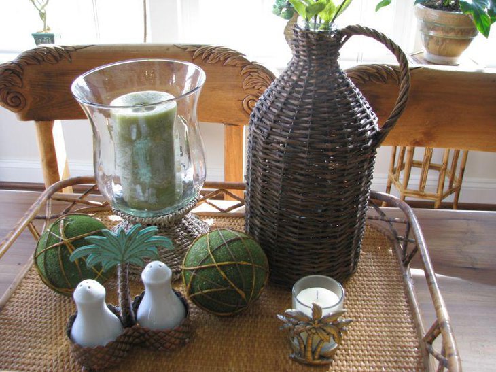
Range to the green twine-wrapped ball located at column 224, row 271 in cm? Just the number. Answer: 83.8
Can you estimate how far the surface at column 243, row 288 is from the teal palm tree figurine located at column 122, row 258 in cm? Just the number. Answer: 14.4
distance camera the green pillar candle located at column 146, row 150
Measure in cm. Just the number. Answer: 85.4
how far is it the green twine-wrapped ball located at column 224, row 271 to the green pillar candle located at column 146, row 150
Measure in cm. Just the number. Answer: 16.5
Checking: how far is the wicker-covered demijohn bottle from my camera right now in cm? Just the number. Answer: 83.3
